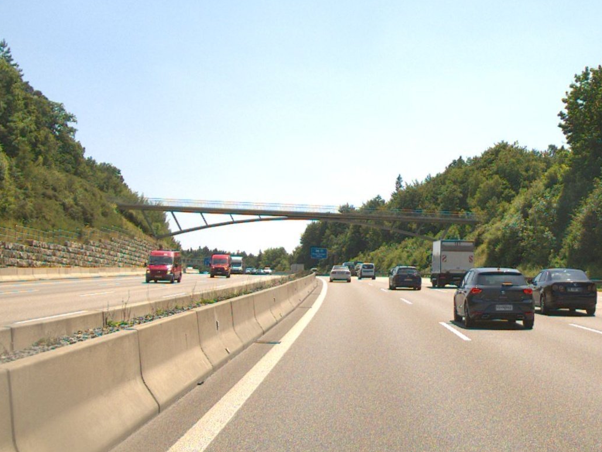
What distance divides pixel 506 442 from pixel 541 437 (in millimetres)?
517

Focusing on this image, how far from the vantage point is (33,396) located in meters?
6.47

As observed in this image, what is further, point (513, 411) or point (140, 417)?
point (513, 411)

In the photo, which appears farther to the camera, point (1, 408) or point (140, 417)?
point (140, 417)

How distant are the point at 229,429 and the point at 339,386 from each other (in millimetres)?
3423

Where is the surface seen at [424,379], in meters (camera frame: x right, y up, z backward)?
(1.63, -1.93, -12.35)

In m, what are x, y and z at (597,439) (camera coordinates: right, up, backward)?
(2.62, -1.81, -8.15)

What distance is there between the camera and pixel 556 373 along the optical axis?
13.2m

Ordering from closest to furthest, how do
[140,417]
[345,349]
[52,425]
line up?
[52,425] < [140,417] < [345,349]

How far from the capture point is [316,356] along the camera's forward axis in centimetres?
1566

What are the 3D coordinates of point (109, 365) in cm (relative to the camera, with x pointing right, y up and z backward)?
(-167, -116, -842)

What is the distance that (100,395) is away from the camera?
8098 mm

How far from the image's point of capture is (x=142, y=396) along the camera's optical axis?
362 inches

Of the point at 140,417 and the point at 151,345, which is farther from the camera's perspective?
the point at 151,345

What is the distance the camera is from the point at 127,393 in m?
8.84

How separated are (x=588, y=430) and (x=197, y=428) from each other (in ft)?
12.0

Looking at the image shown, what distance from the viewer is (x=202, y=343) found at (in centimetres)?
1308

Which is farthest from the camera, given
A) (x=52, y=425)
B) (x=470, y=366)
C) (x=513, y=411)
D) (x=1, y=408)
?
(x=470, y=366)

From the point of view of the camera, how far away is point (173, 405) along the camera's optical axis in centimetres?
1014

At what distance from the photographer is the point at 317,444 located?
8002mm

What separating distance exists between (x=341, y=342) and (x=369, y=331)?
2.99 meters

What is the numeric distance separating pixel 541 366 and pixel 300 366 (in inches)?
145

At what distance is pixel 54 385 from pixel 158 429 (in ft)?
6.62
